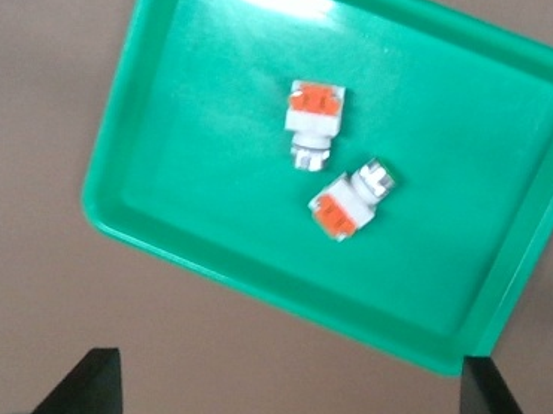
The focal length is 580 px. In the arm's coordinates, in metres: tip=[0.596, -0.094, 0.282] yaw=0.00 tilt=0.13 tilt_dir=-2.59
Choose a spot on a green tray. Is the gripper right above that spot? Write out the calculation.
Green tray: pixel (483, 119)
Spot straight below the gripper: (353, 200)
Offset right in the image ≈ 0.094 m
Offset up in the image ≈ 0.055 m
Image right, in the arm's axes = (cos(yaw), sin(yaw)) = (cos(0.00), sin(0.00)) = (1.000, 0.000)
Image up, in the arm's axes = (-sin(yaw), cos(yaw)) = (0.000, 1.000)
Move = offset right · image right + offset up · image up = 0.094 · (1.000, 0.000) + 0.055 · (0.000, 1.000) = (0.094, 0.055) m
Target = tip + move = (0.596, -0.094) + (0.094, 0.055) = (0.690, -0.039) m
Distance to move = √(0.094² + 0.055²) = 0.109 m
Lined up (within 0.02 m)? 0.109 ≥ 0.02, so no
